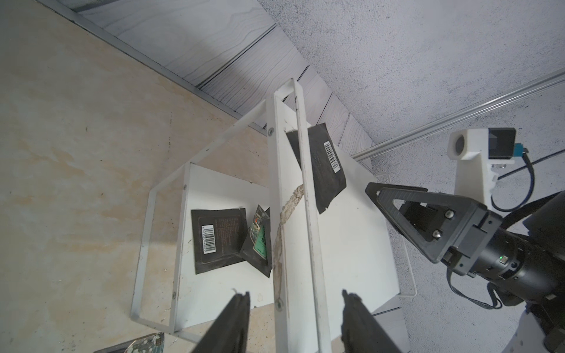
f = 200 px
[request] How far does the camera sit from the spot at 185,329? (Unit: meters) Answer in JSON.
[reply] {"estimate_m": 0.232}
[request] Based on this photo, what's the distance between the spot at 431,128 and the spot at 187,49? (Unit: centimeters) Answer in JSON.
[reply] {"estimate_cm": 80.8}
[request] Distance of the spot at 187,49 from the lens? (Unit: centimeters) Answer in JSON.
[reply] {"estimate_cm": 40.6}
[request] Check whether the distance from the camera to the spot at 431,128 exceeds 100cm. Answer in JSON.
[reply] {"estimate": false}
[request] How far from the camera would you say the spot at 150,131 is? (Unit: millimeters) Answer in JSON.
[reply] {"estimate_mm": 404}
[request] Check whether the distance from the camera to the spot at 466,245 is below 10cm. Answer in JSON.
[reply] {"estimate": false}
